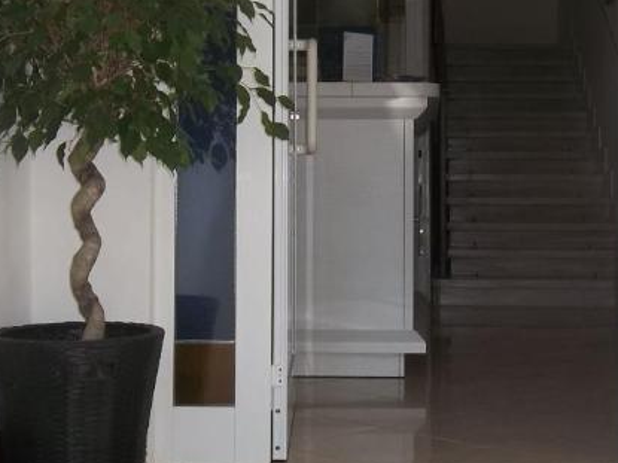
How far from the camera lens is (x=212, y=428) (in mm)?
4169

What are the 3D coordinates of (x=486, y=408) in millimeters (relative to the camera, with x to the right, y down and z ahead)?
(673, 670, 5217)

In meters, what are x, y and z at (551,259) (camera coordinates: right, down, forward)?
(1.65, 0.19, 9.24)

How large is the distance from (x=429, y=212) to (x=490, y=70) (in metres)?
4.02

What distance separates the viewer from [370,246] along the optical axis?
19.7 feet

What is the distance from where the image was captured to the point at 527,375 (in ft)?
19.7

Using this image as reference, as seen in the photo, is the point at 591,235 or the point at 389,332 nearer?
the point at 389,332

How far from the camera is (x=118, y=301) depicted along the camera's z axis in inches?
162

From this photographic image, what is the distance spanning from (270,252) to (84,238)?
681mm

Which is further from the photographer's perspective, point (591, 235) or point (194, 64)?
point (591, 235)

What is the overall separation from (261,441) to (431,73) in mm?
6192

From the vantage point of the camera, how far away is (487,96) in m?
12.3

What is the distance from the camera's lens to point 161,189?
413cm

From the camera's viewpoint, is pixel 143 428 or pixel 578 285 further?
pixel 578 285

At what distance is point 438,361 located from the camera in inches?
260

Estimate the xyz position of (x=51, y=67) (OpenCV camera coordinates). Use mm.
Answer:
(-640, -409, 3437)

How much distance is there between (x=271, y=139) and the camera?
13.6 ft

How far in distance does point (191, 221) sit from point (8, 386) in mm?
862

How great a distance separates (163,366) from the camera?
13.6 feet

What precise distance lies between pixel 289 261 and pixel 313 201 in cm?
178

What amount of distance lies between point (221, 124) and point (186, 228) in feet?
1.08

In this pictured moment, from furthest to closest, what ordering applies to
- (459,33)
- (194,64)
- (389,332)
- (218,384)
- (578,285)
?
(459,33) > (578,285) > (389,332) > (218,384) > (194,64)

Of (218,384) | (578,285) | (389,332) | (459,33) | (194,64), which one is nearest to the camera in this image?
(194,64)
